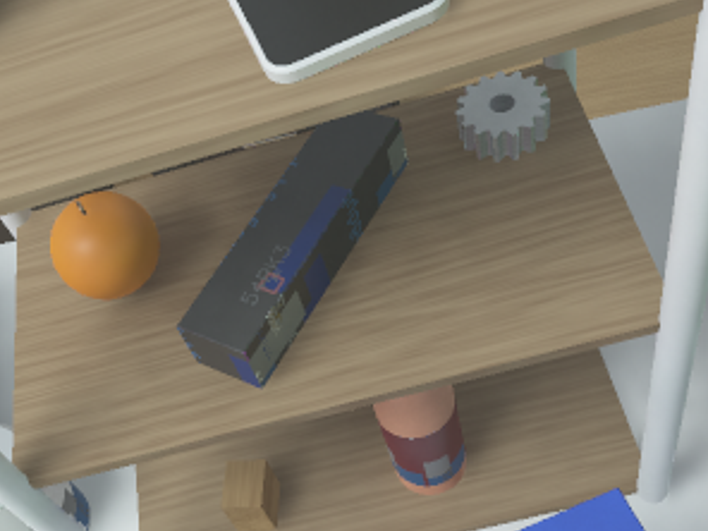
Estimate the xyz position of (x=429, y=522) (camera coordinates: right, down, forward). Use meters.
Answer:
(0.054, 0.182, 0.675)

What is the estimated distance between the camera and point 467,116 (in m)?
0.59

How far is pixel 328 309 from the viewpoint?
21.73 inches

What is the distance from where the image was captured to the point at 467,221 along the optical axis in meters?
0.57

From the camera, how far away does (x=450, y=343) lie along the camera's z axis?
523 mm

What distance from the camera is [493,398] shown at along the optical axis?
72.7 centimetres

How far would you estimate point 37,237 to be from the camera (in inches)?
24.92

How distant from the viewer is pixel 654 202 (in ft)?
2.69

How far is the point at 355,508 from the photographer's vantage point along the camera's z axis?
69.2 cm

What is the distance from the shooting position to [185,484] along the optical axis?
73.0cm
